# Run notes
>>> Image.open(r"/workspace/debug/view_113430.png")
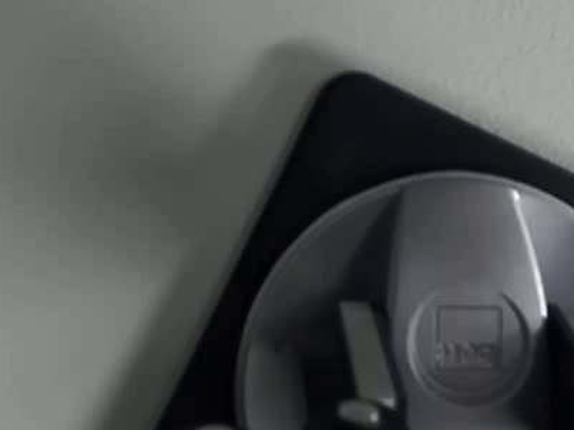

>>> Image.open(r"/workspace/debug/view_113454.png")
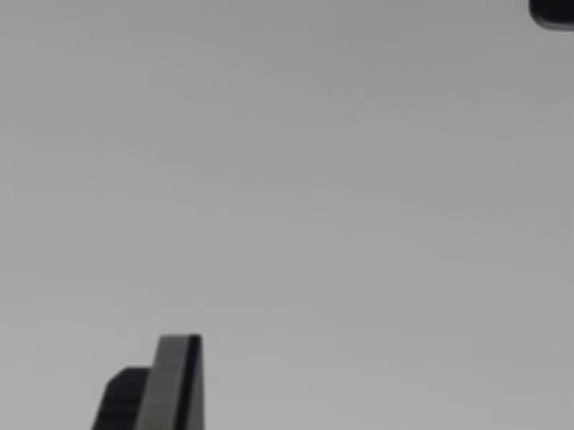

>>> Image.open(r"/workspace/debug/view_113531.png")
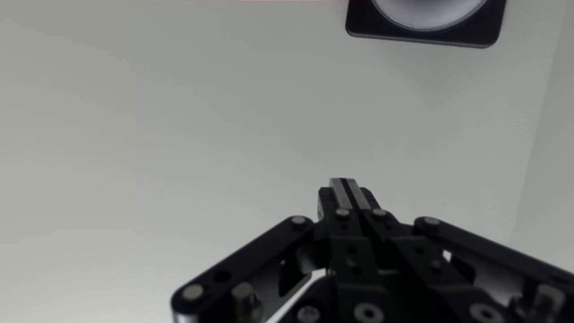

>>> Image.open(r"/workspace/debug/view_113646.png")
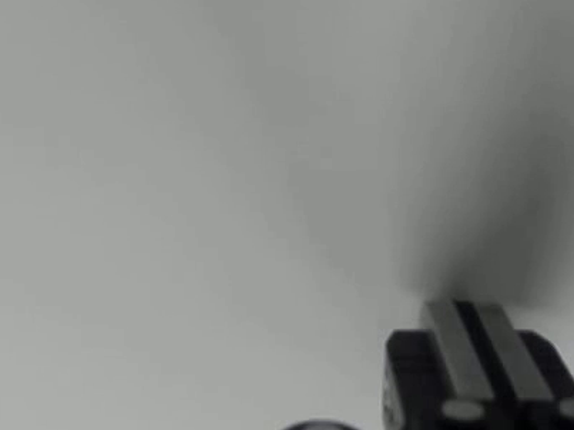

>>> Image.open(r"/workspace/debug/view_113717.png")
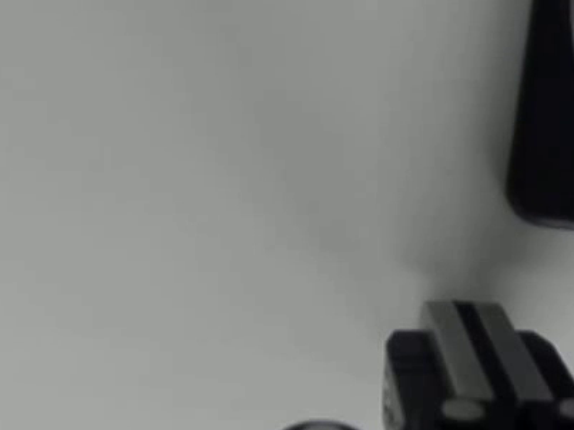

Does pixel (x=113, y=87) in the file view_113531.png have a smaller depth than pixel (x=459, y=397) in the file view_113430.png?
no
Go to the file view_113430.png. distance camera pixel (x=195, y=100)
about 22 centimetres
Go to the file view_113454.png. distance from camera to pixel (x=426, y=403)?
about 31 centimetres
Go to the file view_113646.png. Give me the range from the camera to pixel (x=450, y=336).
about 16 centimetres
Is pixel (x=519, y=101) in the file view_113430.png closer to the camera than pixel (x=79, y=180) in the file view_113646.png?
no
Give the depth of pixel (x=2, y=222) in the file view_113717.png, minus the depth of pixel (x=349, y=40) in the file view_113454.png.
-12 centimetres
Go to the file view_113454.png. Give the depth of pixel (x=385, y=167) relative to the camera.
about 30 centimetres
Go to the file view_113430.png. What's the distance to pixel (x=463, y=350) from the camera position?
about 17 centimetres
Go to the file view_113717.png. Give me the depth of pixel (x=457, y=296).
about 18 centimetres
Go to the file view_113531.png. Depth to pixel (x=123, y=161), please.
about 29 centimetres
